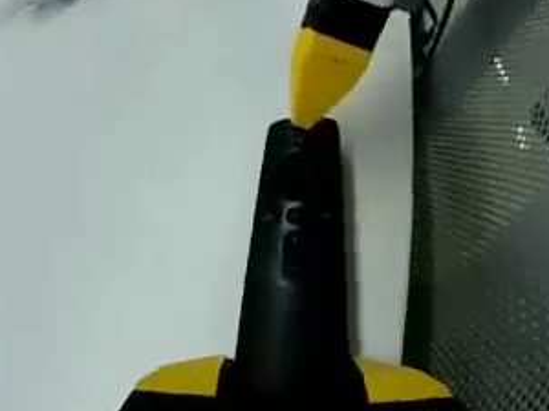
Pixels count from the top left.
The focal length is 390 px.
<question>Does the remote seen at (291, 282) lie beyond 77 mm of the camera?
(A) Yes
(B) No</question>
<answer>(A)</answer>
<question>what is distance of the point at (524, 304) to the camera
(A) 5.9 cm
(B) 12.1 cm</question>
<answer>(B)</answer>
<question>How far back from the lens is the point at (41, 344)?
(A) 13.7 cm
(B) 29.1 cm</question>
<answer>(A)</answer>
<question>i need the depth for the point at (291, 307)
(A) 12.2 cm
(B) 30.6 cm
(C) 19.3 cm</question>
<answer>(A)</answer>
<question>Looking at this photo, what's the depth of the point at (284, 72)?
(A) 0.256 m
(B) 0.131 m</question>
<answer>(A)</answer>
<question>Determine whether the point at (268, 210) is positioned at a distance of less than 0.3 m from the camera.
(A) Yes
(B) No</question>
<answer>(A)</answer>
